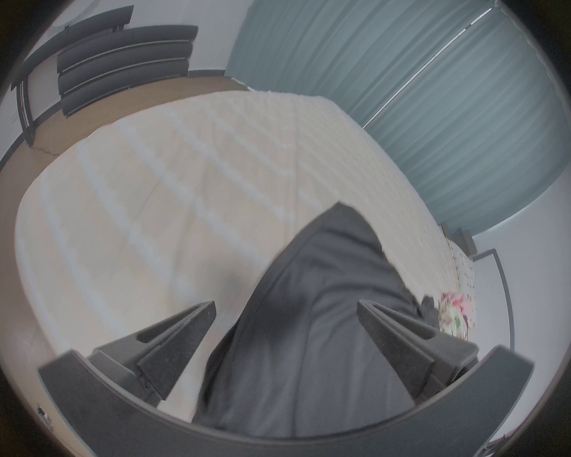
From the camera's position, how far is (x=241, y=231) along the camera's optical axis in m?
0.18

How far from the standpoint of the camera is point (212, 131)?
22.8 centimetres

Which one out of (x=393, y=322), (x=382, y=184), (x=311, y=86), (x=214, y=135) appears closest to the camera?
(x=393, y=322)

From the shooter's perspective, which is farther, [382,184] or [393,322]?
[382,184]

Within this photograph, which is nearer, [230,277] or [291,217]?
[230,277]

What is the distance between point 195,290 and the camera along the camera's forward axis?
131mm

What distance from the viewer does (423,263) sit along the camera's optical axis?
432 millimetres

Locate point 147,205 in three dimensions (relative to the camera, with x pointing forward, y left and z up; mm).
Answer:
(137, 153, 25)

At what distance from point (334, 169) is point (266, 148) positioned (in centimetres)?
17.8

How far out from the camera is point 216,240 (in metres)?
0.16

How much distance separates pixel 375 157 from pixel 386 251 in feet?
1.84

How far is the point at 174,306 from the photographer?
115 mm

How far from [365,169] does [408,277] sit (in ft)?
1.19

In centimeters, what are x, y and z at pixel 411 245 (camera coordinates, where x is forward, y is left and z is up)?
(42.0, -41.8, -5.7)

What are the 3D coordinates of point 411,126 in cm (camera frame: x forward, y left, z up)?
(89.0, -103.5, 83.0)

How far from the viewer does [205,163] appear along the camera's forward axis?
19.6cm

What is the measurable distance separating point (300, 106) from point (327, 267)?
1.900 ft

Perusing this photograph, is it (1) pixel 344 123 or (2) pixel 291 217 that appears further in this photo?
(1) pixel 344 123

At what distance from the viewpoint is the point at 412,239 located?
0.45 m

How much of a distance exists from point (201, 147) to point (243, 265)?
190 millimetres

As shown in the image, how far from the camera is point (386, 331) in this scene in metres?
0.06

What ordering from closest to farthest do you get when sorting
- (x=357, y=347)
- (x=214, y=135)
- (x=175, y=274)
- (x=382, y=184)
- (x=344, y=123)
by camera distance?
(x=175, y=274) → (x=357, y=347) → (x=214, y=135) → (x=382, y=184) → (x=344, y=123)

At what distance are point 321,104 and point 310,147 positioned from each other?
58.1 centimetres
